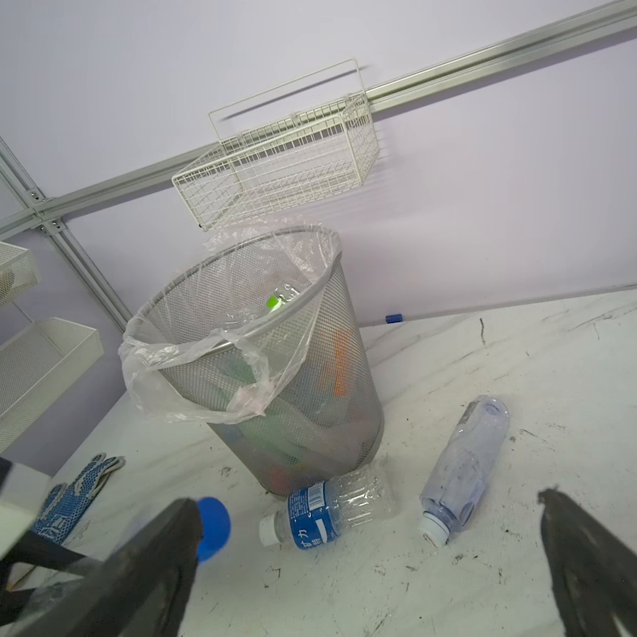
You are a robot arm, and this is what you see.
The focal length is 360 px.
Can you estimate how wide the blue label actually is?
Options: 0.021 m | 0.045 m | 0.098 m
0.045 m
Tell me how long the pale bluish bottle at (454, 489) is, end to end.
Options: 0.085 m | 0.183 m | 0.040 m | 0.393 m
0.183 m
How far apart are the white cap at (436, 532) and the blue label at (312, 529) in real space, point to point?
Options: 0.450 m | 0.251 m | 0.078 m | 0.140 m
0.140 m
What's the distance from my viewpoint to the white cap at (436, 532)?
Options: 0.776 m | 0.379 m | 1.588 m | 0.185 m
0.379 m
